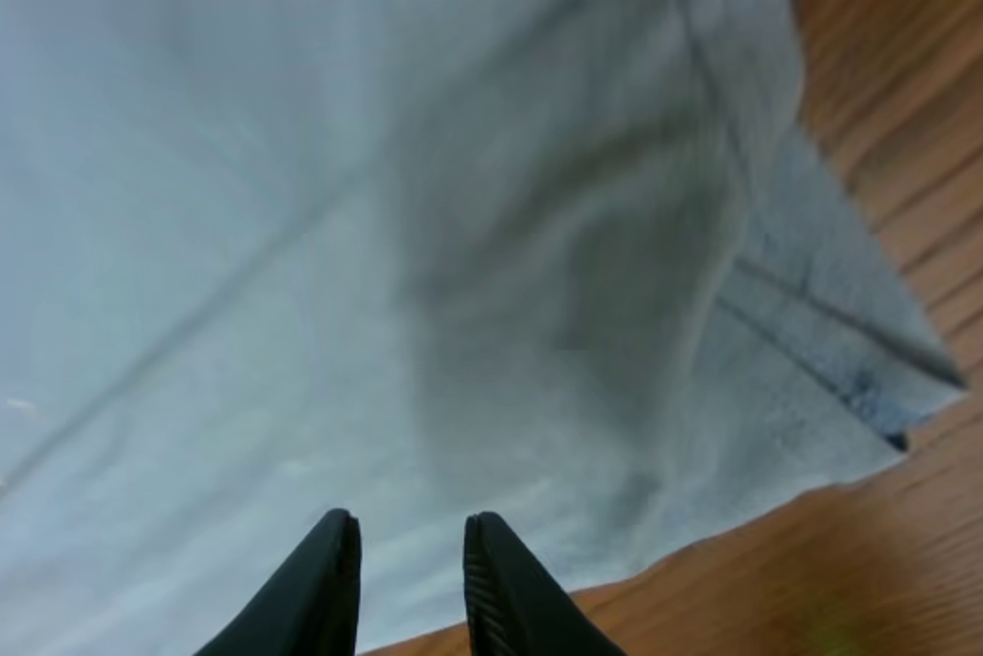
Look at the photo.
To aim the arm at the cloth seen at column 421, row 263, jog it 2 millimeters right and 27 millimeters up.
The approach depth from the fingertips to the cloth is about 59 millimeters.
